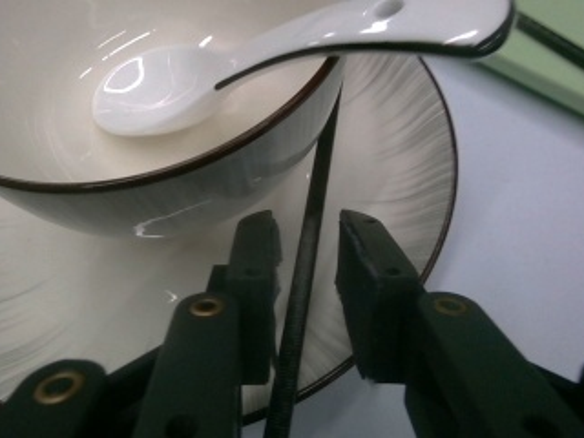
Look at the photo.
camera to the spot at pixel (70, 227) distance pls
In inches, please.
3.9 inches.
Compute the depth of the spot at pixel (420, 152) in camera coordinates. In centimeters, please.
Depth: 13.7 centimeters.
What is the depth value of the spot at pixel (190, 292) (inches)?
Looks like 5.2 inches.
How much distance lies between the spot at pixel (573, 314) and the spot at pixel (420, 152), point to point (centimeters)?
I'd say 7.4 centimeters.
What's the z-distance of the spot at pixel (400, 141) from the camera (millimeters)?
Close to 146 millimeters.
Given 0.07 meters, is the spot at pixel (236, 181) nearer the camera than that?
no
